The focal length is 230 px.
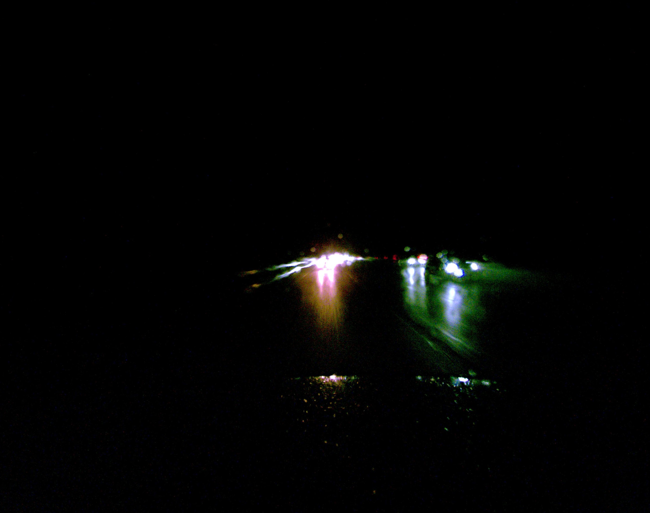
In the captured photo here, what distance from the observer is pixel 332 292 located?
34.8ft

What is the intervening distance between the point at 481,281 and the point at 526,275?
457 cm

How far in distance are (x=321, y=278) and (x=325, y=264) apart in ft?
39.7

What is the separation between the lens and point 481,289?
33.1ft

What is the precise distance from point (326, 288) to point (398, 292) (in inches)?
144

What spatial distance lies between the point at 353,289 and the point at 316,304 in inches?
152

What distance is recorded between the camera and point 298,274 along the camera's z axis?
892 inches

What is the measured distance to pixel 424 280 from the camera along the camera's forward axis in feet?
46.1

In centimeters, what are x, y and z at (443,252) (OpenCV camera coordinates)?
(144, -8, 279)

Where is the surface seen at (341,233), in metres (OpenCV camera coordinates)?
(0.22, -0.36, 3.24)

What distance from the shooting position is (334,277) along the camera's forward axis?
18116mm

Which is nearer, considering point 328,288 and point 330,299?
point 330,299

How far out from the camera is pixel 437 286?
448 inches

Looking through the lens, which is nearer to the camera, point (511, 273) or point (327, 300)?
point (327, 300)

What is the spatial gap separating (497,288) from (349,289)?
658cm

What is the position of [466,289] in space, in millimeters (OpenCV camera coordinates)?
(6246, 1362, 10148)

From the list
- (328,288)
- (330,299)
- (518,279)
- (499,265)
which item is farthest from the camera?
(499,265)

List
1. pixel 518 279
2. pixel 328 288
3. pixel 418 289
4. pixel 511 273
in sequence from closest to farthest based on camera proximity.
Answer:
pixel 418 289
pixel 328 288
pixel 518 279
pixel 511 273

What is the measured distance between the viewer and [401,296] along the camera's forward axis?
9126 millimetres

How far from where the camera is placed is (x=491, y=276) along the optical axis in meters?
14.6

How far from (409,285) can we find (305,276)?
1014 cm

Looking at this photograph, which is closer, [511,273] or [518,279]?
[518,279]

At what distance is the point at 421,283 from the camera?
12.6m
